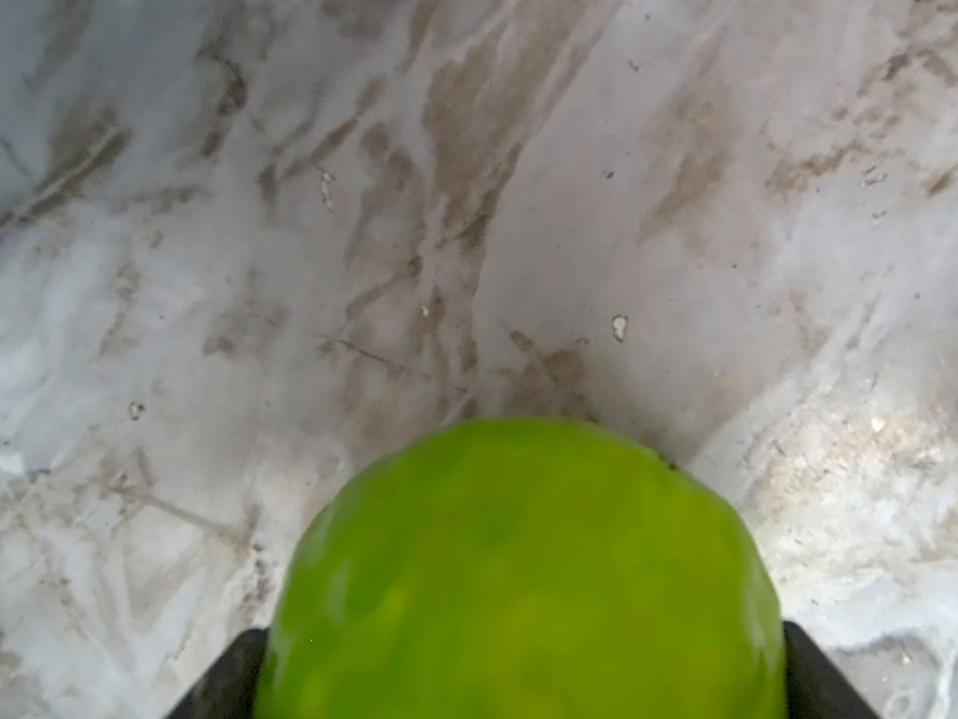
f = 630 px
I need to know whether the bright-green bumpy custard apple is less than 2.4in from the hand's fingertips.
yes

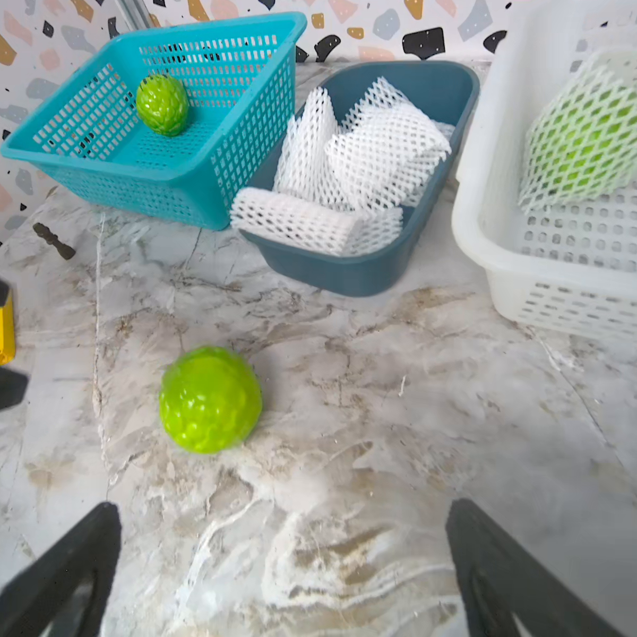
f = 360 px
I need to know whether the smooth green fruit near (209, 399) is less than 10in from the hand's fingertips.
yes

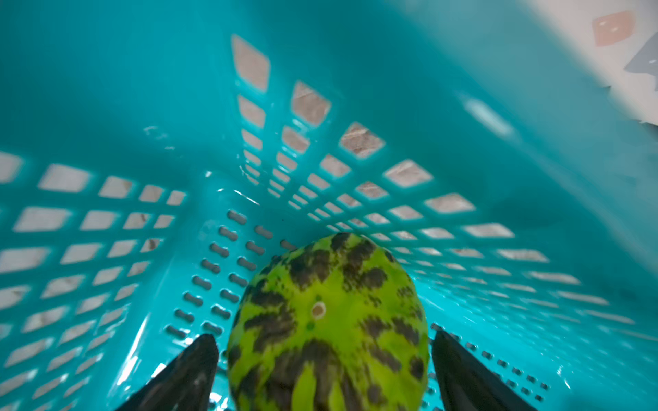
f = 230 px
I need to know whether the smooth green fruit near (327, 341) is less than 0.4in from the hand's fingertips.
no

